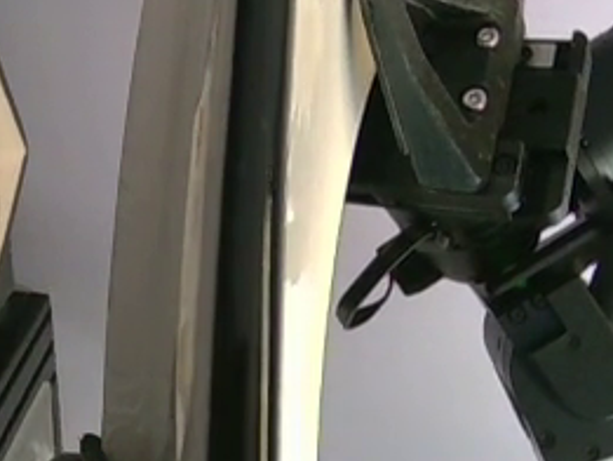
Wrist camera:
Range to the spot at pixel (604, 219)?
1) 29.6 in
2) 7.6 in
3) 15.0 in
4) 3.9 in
3

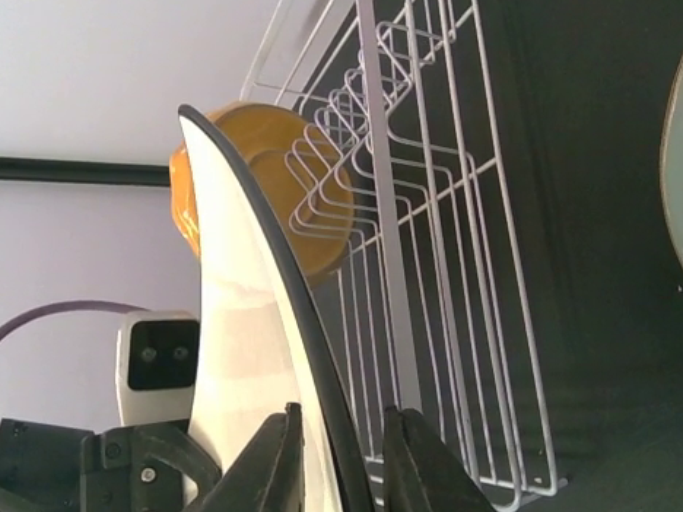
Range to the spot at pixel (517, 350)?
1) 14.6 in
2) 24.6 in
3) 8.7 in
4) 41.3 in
1

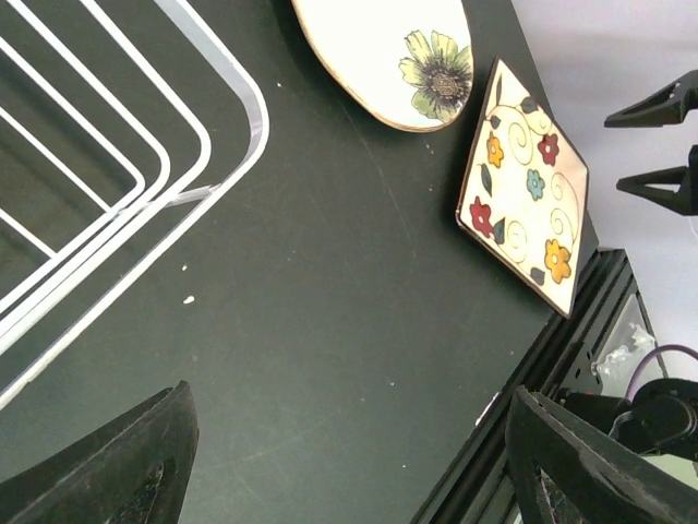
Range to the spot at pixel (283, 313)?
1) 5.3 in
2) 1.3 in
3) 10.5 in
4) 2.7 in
3

